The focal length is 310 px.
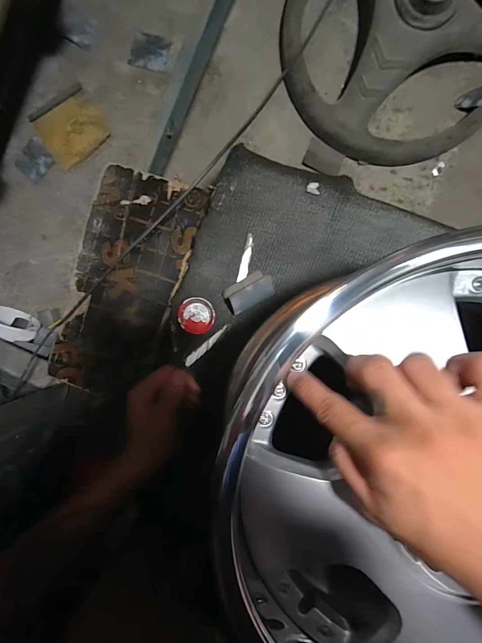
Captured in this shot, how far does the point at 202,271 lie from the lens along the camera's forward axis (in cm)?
39.5

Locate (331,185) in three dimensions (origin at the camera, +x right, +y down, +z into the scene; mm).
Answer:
(110, -167, 409)

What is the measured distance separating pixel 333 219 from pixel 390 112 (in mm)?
366

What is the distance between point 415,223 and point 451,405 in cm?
31.9

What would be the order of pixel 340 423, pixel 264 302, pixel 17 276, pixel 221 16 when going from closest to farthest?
1. pixel 340 423
2. pixel 264 302
3. pixel 221 16
4. pixel 17 276

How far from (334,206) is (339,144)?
0.258 metres

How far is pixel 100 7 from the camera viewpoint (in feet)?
1.972

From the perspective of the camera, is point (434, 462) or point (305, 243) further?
point (305, 243)

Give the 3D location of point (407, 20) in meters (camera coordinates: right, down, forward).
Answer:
(0.252, -0.461, 0.538)

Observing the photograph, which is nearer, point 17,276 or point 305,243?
point 305,243

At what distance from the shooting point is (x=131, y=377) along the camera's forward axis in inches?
15.67

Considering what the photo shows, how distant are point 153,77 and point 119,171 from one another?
0.303m

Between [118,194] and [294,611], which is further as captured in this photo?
[118,194]

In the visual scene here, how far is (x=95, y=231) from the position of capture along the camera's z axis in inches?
16.09

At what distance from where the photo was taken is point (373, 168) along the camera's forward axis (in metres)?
0.623

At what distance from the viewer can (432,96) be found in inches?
24.54

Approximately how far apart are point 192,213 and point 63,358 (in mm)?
267

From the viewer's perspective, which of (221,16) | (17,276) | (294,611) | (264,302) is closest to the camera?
(294,611)

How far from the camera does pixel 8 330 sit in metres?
0.494

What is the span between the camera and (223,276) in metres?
0.398

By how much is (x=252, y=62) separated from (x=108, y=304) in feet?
1.710

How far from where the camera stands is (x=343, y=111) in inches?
22.79

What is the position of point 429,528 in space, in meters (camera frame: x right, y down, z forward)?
(0.098, 0.109, 0.159)
